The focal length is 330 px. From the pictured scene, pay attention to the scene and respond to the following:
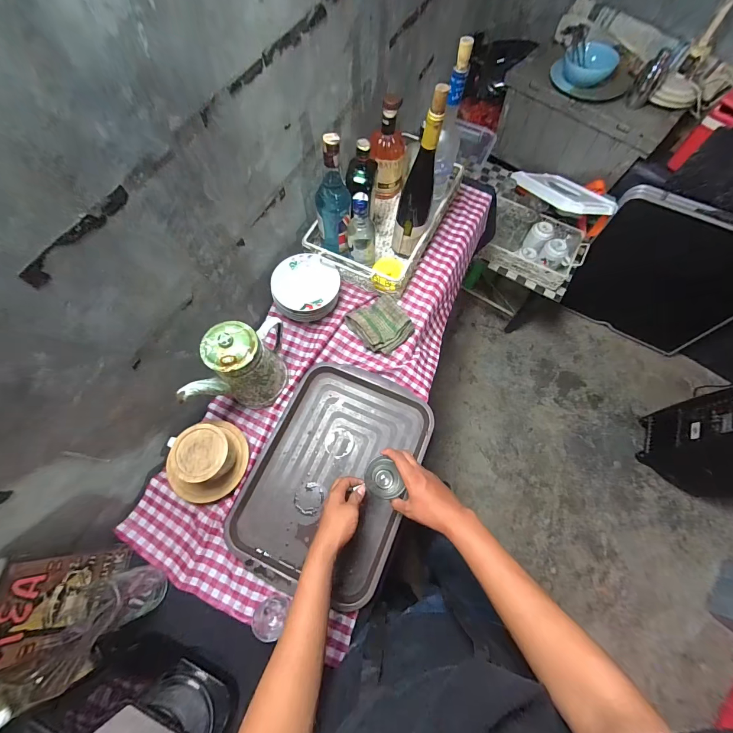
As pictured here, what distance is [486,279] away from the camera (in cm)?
172.3

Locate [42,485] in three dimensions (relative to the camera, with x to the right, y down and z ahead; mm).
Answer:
(-453, 166, 462)

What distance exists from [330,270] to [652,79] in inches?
51.25

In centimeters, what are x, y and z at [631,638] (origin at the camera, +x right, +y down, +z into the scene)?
(95.5, 98.0, 119.4)

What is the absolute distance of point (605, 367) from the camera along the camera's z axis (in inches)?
63.03

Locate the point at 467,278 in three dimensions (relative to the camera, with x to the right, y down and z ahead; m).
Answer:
(0.487, -0.425, 1.590)

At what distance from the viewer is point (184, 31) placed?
1.266 feet

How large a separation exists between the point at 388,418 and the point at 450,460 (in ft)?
2.670

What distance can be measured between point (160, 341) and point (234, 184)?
29.1cm

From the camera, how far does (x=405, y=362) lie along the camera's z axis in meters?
0.747

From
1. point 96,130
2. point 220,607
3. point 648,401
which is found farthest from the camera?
point 648,401

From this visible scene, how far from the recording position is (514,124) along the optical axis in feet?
4.525

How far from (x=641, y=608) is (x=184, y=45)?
6.462ft

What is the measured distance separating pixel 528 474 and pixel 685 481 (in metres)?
0.565

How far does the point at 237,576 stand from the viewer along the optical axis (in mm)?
606

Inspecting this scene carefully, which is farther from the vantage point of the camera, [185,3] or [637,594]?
[637,594]

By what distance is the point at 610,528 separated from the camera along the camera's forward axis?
132.9 cm

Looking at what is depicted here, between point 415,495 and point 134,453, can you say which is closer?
point 415,495

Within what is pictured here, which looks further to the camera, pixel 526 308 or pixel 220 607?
pixel 526 308

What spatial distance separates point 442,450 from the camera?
4.693 feet

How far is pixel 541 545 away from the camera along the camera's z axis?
129.1cm

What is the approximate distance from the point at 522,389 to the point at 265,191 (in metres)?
1.370

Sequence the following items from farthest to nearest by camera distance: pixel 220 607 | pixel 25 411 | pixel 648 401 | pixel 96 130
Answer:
pixel 648 401, pixel 220 607, pixel 25 411, pixel 96 130
